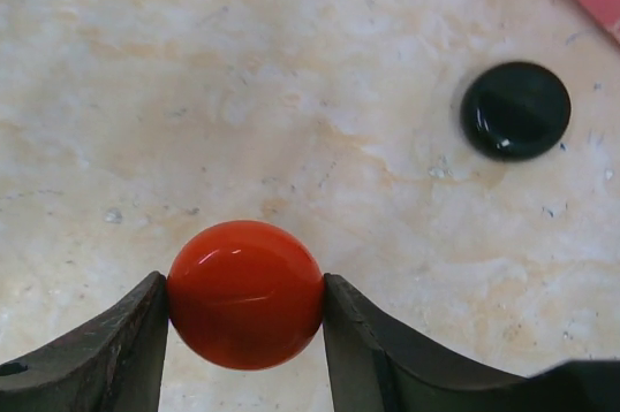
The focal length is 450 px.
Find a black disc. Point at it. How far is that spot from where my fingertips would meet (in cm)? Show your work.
Where the fingertips would meet: at (252, 282), depth ≈ 14.9 cm
Black disc: at (515, 107), depth ≈ 20.9 cm
Forward = object depth - fingertip depth = 20.9 - 14.9 = 6.0 cm
Right of the fingertips ≈ 12.1 cm
Down from the fingertips ≈ -7.3 cm
Distance = √(forward² + right² + down²) = √(6.0² + 12.1² + (-7.3)²) = 15.4 cm
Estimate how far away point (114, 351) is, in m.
0.087
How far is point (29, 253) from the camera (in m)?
0.243
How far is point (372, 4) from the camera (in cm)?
23.7
